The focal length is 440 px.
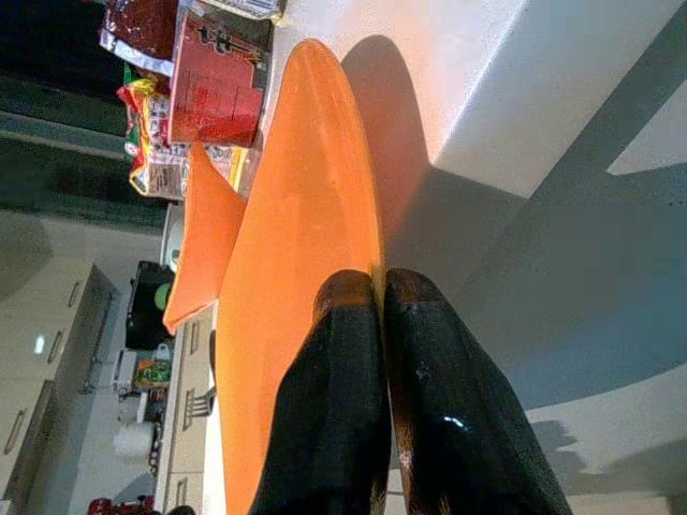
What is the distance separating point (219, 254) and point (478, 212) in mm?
295

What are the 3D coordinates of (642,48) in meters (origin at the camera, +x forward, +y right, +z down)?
(0.096, 0.067, -0.046)

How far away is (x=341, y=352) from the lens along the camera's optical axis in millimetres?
65

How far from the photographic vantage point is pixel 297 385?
64 millimetres

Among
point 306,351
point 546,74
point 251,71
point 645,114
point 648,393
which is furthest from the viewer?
point 251,71

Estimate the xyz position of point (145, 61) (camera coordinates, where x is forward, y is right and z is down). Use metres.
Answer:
(0.485, -0.223, -0.216)

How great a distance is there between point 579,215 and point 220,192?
30.7cm

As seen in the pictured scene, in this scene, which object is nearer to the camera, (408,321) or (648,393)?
(408,321)

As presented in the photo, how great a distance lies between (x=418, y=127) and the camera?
0.384 feet

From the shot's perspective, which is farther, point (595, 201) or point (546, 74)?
point (595, 201)

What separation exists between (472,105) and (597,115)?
41mm

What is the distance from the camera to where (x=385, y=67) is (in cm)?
14.0

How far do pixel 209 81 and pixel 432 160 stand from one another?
34.7 centimetres

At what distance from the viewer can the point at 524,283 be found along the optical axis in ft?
0.555

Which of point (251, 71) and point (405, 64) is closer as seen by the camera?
point (405, 64)

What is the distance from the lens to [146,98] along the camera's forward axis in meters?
0.530

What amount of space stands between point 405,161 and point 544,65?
1.64 inches

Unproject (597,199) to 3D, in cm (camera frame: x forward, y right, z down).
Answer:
(14.1, 8.4, -1.8)

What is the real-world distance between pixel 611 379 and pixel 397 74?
225 millimetres

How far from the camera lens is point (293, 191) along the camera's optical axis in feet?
0.641

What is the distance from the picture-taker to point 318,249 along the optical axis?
16.7cm

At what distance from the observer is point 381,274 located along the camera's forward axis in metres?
0.094

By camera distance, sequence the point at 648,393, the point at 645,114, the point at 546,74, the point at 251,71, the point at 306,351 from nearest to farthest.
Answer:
the point at 306,351, the point at 546,74, the point at 645,114, the point at 648,393, the point at 251,71
